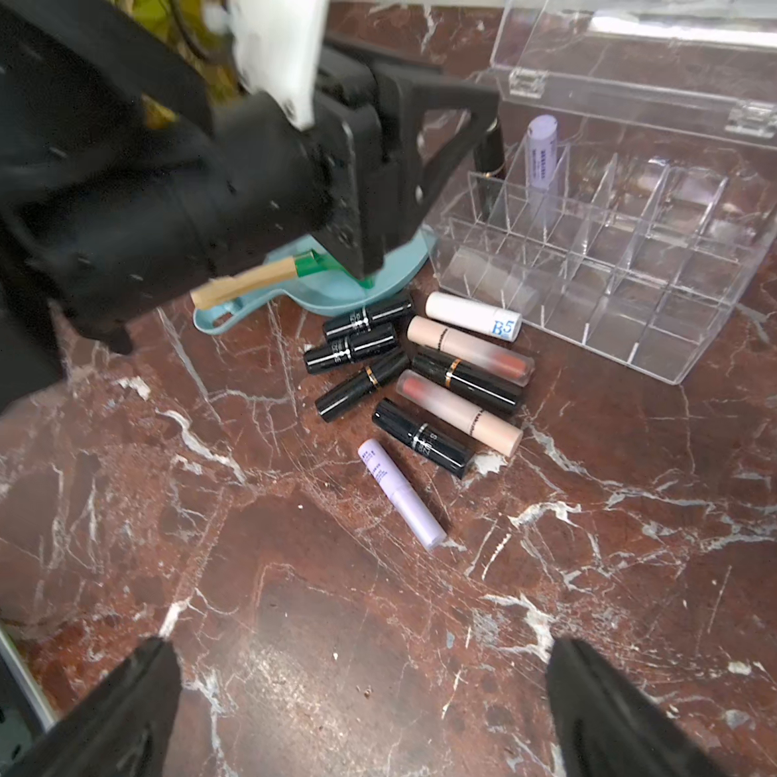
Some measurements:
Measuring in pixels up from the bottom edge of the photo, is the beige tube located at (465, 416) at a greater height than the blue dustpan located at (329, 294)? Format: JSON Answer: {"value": "no"}
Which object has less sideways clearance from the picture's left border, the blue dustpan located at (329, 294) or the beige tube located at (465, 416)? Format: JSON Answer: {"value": "the blue dustpan"}
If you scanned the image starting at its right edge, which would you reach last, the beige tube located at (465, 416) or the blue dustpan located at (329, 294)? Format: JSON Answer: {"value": "the blue dustpan"}
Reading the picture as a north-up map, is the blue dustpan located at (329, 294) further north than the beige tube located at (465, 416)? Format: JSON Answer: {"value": "yes"}
